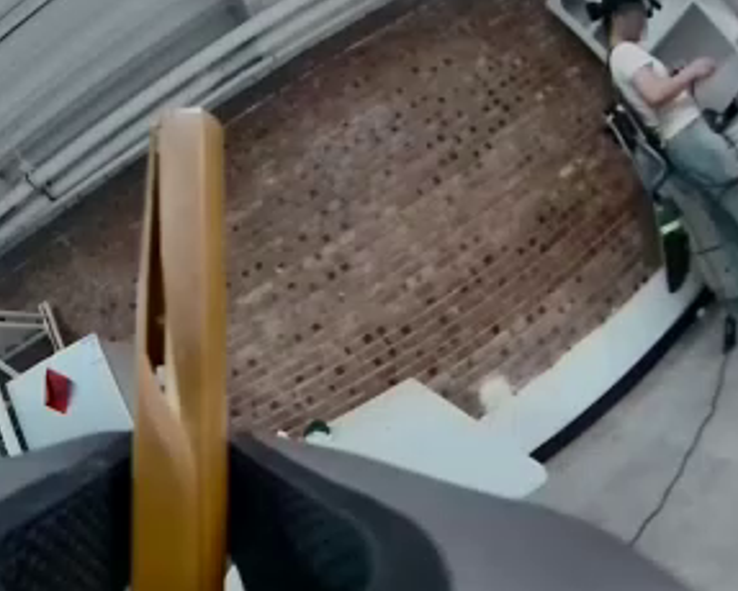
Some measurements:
(1) Please give distance of the spot at pixel (83, 158) from the spot at pixel (371, 68). Answer in m. Digits only.
Solution: 1.80
(2) From where the camera is, is the spot at pixel (371, 68) the more distant one compared to the spot at pixel (83, 158)?
Solution: yes
(3) Would you say the spot at pixel (57, 93) or the spot at pixel (104, 399) is farther from the camera?
Solution: spot at pixel (57, 93)
(4) Estimate depth: the spot at pixel (29, 158). Answer in m. Digits only.
Solution: 1.61
(5) So how far away from us is the spot at pixel (320, 160) in this picture in m? Digits only.
Solution: 2.10
(6) Can you tell how far the spot at pixel (315, 399) is from the camera in m? Digits only.
Solution: 1.97
